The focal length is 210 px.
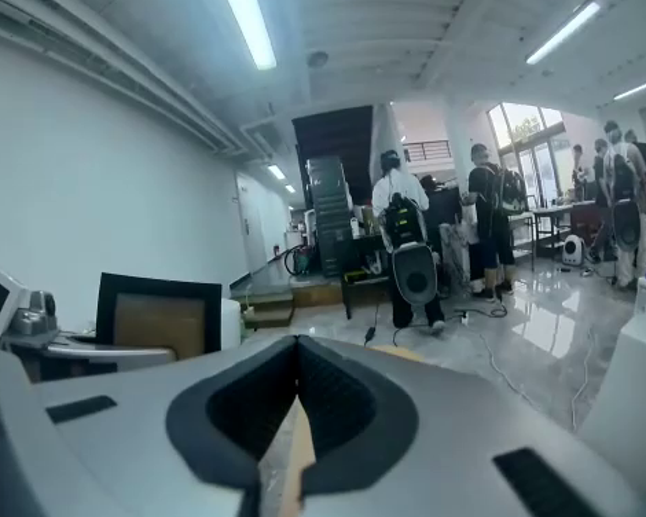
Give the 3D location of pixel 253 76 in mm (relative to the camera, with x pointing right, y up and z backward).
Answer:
(-730, 2036, -1733)

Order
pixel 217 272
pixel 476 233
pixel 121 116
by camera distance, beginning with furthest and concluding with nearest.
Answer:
pixel 217 272
pixel 476 233
pixel 121 116

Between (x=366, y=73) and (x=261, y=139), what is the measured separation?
5.917 ft

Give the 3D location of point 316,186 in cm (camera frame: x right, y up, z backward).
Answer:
(-7.4, 99.0, -274.1)

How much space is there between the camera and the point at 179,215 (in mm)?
1941

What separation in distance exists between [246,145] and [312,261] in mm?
2220

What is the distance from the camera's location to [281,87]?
204.4cm

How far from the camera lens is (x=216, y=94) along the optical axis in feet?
6.016

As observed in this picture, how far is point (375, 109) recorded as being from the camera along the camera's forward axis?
2.723m

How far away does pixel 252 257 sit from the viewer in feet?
12.873

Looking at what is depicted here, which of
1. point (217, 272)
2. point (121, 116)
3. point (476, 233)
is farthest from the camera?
point (217, 272)

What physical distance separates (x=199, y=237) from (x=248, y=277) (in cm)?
144.1

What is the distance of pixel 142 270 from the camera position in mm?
1391

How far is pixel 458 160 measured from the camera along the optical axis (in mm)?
2492

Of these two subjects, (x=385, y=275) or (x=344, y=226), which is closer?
(x=385, y=275)

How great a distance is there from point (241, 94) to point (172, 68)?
2.983 ft

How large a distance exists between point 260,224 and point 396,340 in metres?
3.852

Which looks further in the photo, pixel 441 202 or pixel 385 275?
pixel 441 202

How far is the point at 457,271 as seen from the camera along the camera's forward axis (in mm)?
2272

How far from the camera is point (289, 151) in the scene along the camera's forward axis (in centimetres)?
374.8

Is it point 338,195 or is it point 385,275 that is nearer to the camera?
point 385,275

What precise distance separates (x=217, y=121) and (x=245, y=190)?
2.035 metres

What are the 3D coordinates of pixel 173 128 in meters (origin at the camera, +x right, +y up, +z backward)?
(-1.767, 1.549, -1.823)
